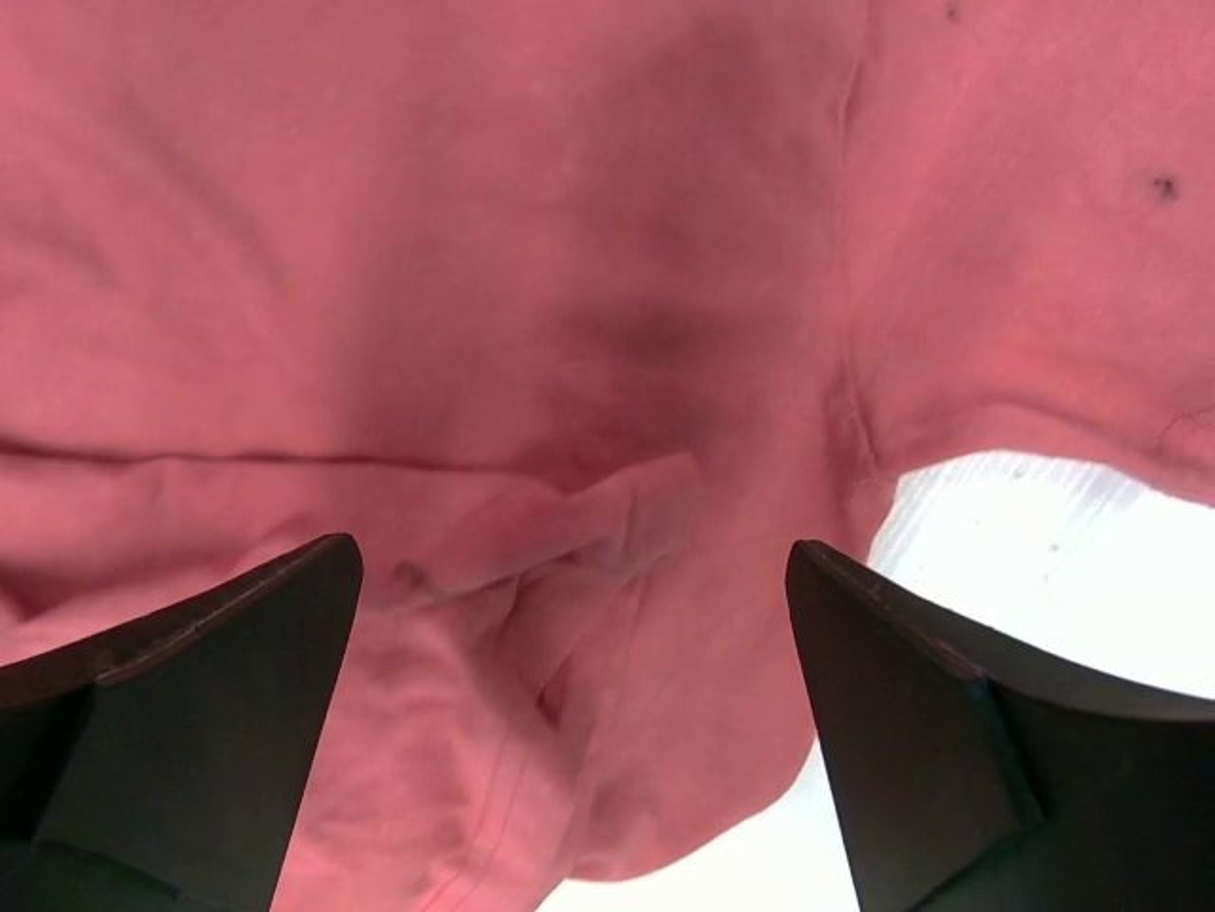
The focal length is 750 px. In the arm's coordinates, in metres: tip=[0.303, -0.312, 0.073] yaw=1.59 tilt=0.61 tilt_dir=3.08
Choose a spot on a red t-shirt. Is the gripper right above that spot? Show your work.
Red t-shirt: pixel (589, 303)
Where the gripper would land: (571, 542)
Error right in the picture ≈ 0.005 m
Error up in the picture ≈ 0.047 m
Picture right, in the arm's axes = (cos(yaw), sin(yaw)) = (cos(1.59), sin(1.59)) = (-0.019, 1.000)
Picture up, in the arm's axes = (-sin(yaw), cos(yaw)) = (-1.000, -0.019)
Move = error right * picture right + error up * picture up = 0.005 * (-0.019, 1.000) + 0.047 * (-1.000, -0.019) = (-0.047, 0.004) m
Goal = tip + move = (0.303, -0.312) + (-0.047, 0.004) = (0.256, -0.308) m
Distance to move = sqrt((-0.047)^2 + 0.004^2) = 0.047 m
Lined up (within 0.02 m)? 0.047 >= 0.02, so no
